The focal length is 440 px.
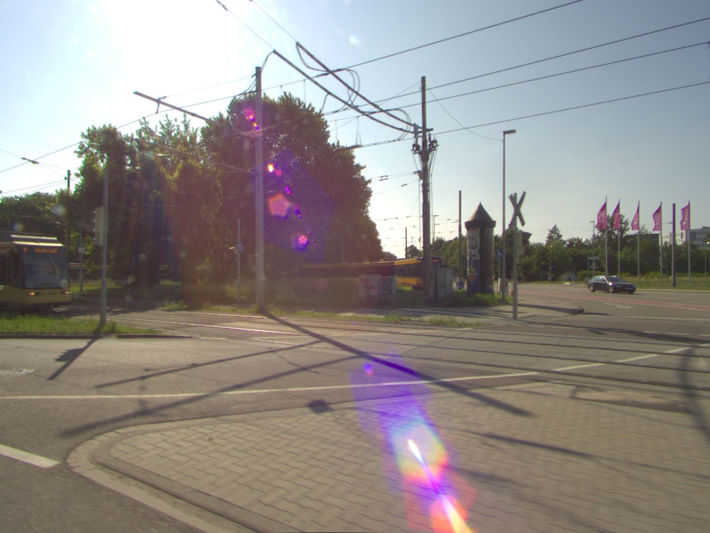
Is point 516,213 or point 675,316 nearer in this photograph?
point 516,213

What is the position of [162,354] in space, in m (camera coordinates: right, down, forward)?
(-3.81, 1.67, 8.39)

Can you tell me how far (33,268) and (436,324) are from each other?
59.8 ft

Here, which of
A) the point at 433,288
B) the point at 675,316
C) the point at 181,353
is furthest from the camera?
the point at 433,288

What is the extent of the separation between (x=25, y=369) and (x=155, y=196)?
105 feet

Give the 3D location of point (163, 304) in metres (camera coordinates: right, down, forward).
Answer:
(-9.99, 1.90, 22.17)

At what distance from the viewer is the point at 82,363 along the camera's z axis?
7495mm

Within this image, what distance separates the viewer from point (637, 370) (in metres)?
7.75

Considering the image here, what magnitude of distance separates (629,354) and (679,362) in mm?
876

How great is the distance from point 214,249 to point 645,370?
55375 millimetres

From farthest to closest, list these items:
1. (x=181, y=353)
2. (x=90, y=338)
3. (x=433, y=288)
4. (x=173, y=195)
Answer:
(x=173, y=195), (x=433, y=288), (x=90, y=338), (x=181, y=353)

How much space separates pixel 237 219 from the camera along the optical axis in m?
40.0

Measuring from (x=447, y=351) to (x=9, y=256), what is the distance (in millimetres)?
18568

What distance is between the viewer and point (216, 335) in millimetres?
11593

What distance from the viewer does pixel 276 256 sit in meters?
45.4

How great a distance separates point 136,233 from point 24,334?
26775mm

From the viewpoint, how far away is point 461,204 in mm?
37254

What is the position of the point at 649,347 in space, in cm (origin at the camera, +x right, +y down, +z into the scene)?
(655, 174, 1011)

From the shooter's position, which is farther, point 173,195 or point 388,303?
point 173,195

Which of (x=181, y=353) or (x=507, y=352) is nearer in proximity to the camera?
(x=181, y=353)

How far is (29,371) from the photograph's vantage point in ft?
22.3

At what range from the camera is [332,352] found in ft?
29.8

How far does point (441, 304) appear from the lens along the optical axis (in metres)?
20.9
